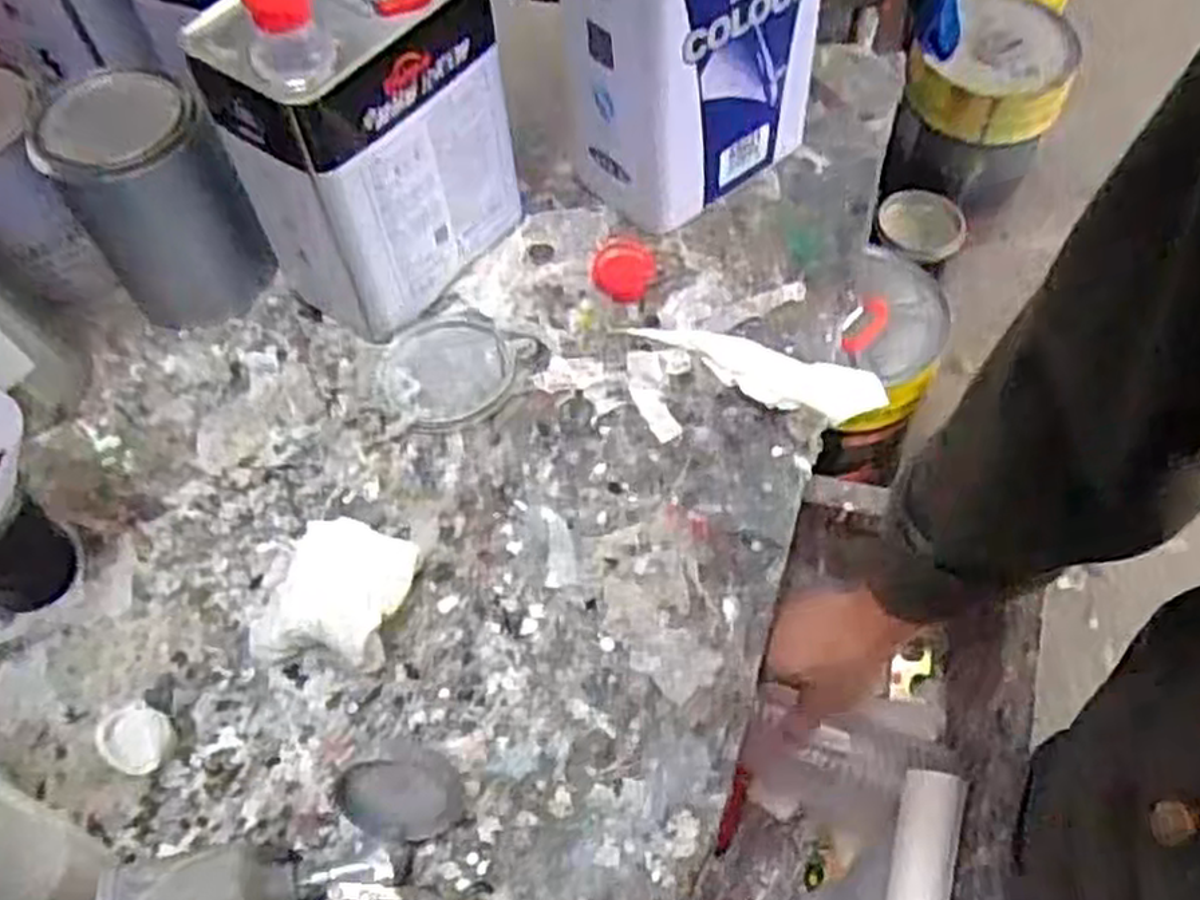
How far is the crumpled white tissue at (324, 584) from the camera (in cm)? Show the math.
Endpoints: (339, 517), (282, 661)
True span: about 9.1 cm
Span in the image = sqrt((339 - 282)^2 + (661 - 517)^2) = 155 px
Focal length: about 980 px
Distance from the camera = focal length * true span / span in the image = 980 * 9.1 / 155 = 57.5 cm
